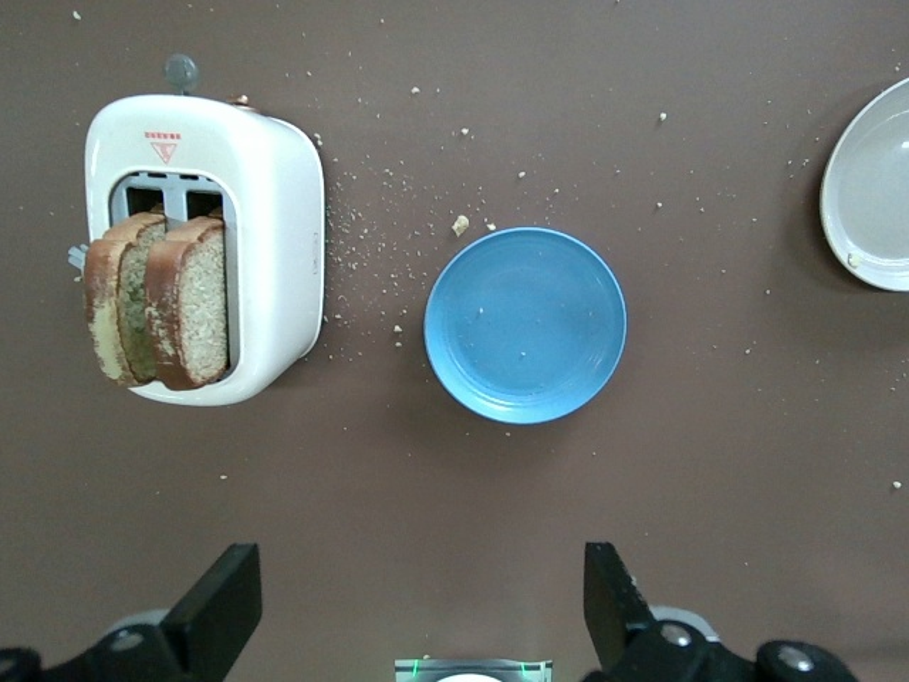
Q: Swinging the camera right or left: which one points it more at the white toaster?
A: left
Q: Holding the gripper still, which way must the white toaster be shifted, right or left as the camera sees it, to end up at the gripper?
A: right
